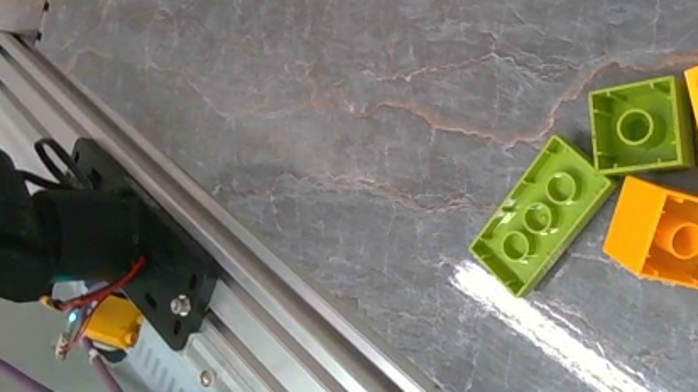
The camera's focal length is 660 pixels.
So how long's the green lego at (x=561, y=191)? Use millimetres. Approx. 63 millimetres.
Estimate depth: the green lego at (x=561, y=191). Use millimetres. Approx. 271 millimetres.
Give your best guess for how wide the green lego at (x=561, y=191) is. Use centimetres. Approx. 3.4 centimetres.
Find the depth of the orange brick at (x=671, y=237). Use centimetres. Approx. 23.1 centimetres.
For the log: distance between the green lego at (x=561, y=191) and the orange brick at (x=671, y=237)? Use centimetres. Approx. 5.2 centimetres.
